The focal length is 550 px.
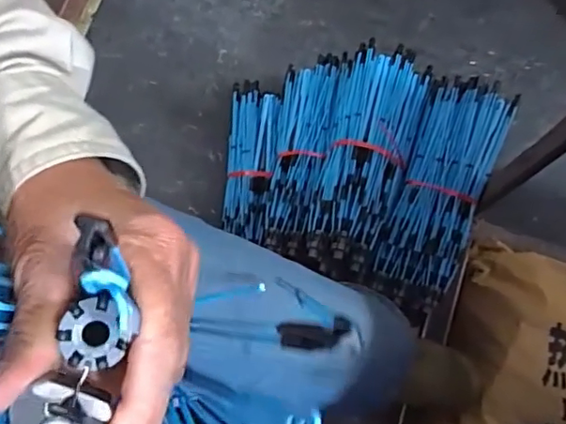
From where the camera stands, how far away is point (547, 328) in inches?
30.58

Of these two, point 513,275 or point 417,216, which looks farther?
point 513,275

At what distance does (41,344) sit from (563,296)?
0.792 metres

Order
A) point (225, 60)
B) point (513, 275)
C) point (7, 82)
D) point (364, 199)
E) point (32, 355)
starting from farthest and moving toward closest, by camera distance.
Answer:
point (225, 60) → point (513, 275) → point (364, 199) → point (7, 82) → point (32, 355)

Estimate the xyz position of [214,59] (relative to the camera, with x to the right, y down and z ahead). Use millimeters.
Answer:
(-133, -296, 1074)

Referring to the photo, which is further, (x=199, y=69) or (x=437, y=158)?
(x=199, y=69)

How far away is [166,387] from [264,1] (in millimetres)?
1058

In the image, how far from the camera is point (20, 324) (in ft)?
0.577

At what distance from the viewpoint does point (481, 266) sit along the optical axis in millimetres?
859

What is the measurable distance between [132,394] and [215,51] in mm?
978

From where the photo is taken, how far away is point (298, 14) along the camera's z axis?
1118 mm

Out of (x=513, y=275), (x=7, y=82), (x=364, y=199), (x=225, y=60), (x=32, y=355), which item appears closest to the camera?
(x=32, y=355)

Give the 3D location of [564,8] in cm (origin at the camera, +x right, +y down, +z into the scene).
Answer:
(58.9, -42.5, 116.8)

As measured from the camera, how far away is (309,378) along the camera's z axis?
1.450ft

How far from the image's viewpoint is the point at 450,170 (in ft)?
2.476

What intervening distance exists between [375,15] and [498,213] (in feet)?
1.504

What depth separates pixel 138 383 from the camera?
0.562ft

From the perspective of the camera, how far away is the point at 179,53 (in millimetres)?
1087

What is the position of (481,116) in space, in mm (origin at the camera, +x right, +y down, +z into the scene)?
(268, -129, 753)

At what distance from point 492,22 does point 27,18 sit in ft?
3.440

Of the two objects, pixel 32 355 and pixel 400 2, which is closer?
pixel 32 355

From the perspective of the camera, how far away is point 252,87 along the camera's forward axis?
95.6 centimetres

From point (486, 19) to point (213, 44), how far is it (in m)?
0.544
